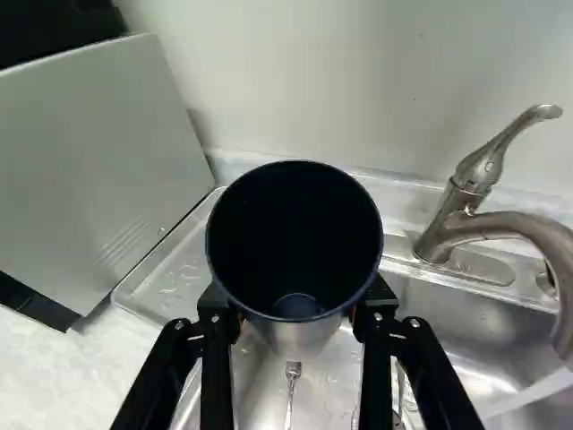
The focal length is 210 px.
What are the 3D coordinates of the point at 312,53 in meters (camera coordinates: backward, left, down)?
(-0.329, -0.027, -0.266)

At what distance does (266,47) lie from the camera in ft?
1.14

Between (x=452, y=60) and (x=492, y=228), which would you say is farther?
(x=452, y=60)

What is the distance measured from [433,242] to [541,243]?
174mm

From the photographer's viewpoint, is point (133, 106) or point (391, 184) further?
point (391, 184)

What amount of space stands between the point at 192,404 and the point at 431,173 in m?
0.52

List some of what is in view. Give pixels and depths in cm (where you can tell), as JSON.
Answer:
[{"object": "clear tray", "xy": [162, 279]}, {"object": "cup", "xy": [294, 237], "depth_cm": 16.2}, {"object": "fork", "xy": [292, 391], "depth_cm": 43.2}, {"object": "microwave", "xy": [98, 161], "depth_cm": 29.2}]

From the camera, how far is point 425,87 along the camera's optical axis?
0.31 metres

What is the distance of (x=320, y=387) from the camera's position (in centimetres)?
44.1

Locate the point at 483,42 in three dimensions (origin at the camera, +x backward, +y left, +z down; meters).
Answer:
(-0.255, -0.235, -0.227)

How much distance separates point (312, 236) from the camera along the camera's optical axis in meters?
0.16

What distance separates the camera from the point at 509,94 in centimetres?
27.9

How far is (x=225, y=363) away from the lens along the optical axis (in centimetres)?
10.0

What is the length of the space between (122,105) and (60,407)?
42.0cm

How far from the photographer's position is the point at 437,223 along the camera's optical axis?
31.9 centimetres

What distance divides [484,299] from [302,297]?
333 millimetres

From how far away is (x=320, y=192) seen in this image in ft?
0.43

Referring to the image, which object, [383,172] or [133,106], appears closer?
[133,106]
